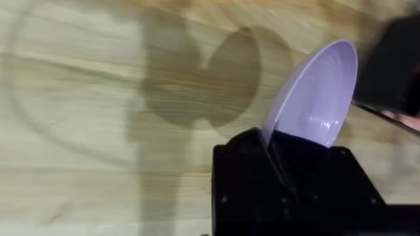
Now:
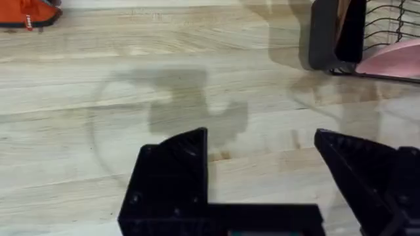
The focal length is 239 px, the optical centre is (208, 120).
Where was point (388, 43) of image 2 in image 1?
out of view
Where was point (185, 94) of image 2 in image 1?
[205, 84]
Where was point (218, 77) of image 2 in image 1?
[251, 75]
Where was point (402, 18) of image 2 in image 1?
out of view
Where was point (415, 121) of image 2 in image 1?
[409, 174]
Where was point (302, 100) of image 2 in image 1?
hidden
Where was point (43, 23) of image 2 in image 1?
out of view
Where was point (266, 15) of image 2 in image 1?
[330, 15]
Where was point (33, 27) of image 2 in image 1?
out of view
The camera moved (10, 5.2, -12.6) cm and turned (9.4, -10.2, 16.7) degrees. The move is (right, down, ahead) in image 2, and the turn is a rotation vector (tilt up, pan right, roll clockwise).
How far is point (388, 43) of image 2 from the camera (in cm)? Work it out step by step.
In image 1: out of view, so can't triangulate
Depth ≈ 56.8 cm
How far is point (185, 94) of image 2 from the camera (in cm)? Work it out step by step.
In image 1: (205, 84)
Lens distortion: small
Corrected for the turn = (205, 84) rotated by (-9.4, 10.2, -16.7) degrees = (243, 119)
Disparity in x = 243 - 185 = 58 px
Pixels from centre = 243 - 208 = 35 px
Depth = (focal length × move right - pixels from centre × move ahead) / disparity = (239 × 10 - 35 × (-12.6)) / 58 = (2390 - (-441)) / 58 = 2831 / 58 = 48.8 cm
